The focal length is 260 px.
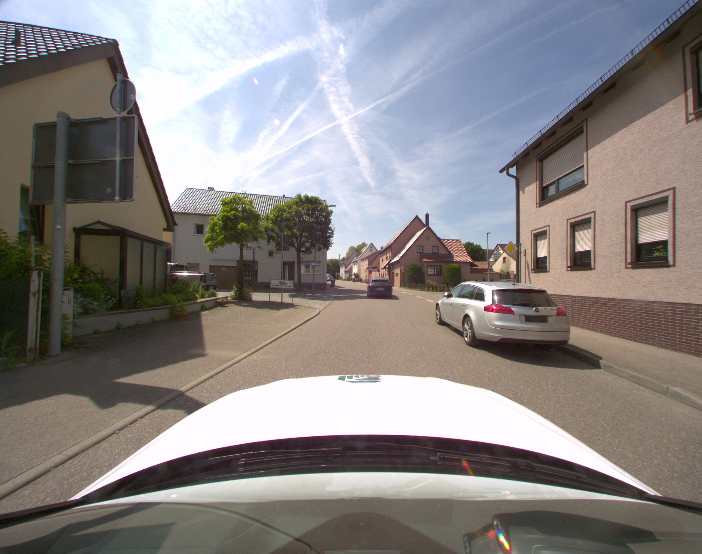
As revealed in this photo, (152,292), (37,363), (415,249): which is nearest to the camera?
(37,363)

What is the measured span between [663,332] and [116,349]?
1106cm

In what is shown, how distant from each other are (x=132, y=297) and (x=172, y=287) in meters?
4.05

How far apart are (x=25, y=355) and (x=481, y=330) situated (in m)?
8.04

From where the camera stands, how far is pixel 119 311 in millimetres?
6646

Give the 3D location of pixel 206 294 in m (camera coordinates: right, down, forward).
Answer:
(-6.61, 0.83, 11.64)

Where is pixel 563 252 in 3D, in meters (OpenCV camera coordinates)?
(6.54, -0.72, 8.27)

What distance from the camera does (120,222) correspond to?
8.96 meters

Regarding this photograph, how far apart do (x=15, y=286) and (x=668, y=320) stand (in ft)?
39.8

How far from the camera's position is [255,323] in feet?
27.0

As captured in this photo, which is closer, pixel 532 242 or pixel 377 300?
pixel 532 242

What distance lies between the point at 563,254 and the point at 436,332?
491 cm

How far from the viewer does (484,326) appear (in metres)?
5.43

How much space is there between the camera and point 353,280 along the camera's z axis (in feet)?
222

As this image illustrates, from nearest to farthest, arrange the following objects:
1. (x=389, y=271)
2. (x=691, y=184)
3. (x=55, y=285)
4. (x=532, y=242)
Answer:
(x=55, y=285) → (x=691, y=184) → (x=532, y=242) → (x=389, y=271)

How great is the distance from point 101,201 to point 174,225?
345 inches

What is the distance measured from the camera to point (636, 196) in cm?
604

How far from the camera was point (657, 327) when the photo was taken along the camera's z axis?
5585 mm

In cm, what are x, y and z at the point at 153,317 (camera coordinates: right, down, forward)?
(-574, 120, 747)

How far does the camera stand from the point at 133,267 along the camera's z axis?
7.75 m

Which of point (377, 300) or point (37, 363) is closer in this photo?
point (37, 363)

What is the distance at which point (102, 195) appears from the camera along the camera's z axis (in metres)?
4.82

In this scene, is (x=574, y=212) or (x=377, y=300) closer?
(x=574, y=212)
